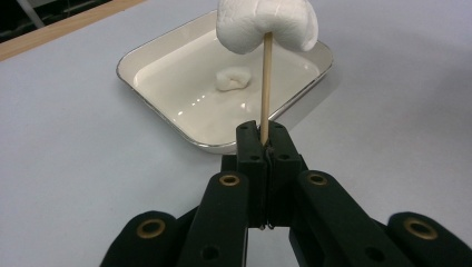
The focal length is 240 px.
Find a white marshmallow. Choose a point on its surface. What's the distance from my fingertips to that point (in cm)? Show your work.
Where the fingertips would meet: at (256, 149), depth ~ 11.4 cm
White marshmallow: at (267, 22), depth ~ 9.1 cm
Forward = object depth - fingertip depth = 9.1 - 11.4 = -2.3 cm
Right of the fingertips ~ 0.2 cm
Down from the fingertips ~ -4.9 cm
Straight-line distance = sqrt(forward**2 + right**2 + down**2) = sqrt((-2.3)**2 + 0.2**2 + (-4.9)**2) = 5.4 cm
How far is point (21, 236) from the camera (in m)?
0.145
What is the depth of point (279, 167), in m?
0.075
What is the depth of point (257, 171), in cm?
7.6
